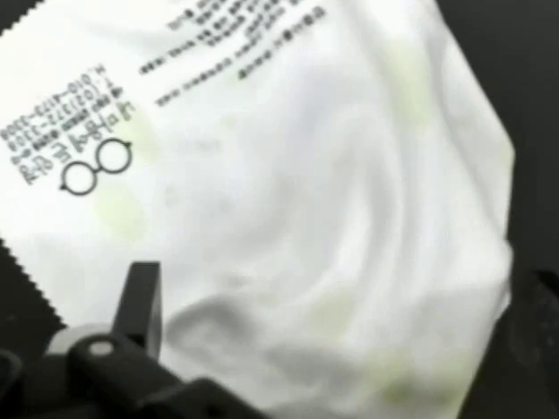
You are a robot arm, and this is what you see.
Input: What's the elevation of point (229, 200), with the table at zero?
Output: 0 mm.
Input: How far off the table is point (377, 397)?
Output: 17 mm.
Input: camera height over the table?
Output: 184 mm.
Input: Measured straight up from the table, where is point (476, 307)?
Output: 17 mm.
